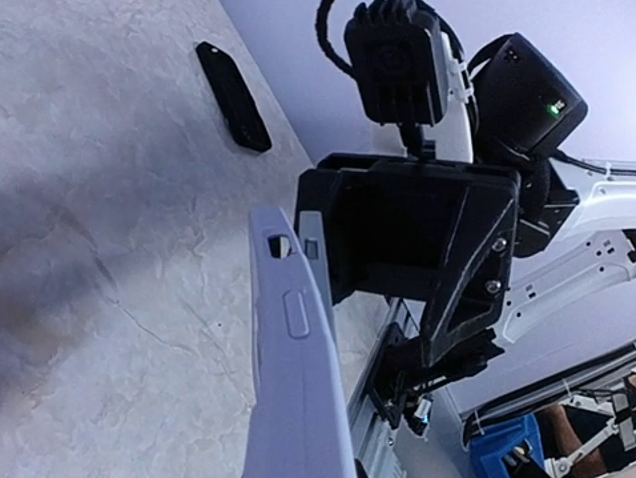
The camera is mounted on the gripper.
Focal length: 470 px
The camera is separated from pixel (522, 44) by 24.7 centimetres.
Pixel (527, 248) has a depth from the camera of 31.8 centimetres.
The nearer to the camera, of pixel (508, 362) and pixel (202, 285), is pixel (202, 285).
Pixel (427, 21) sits 16.2 centimetres from the camera.
